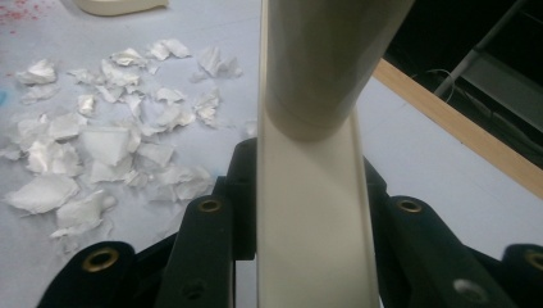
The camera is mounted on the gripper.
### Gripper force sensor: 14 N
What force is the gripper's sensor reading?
14 N

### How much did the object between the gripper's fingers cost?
The photo can't tell us its price.

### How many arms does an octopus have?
Eight

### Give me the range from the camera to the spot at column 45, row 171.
19.8 centimeters

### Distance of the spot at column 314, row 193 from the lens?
7.7 centimeters

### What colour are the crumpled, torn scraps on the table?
White

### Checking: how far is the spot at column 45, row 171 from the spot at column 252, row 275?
16.5 centimeters

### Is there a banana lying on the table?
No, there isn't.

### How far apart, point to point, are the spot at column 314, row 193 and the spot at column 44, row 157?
21.1 centimeters

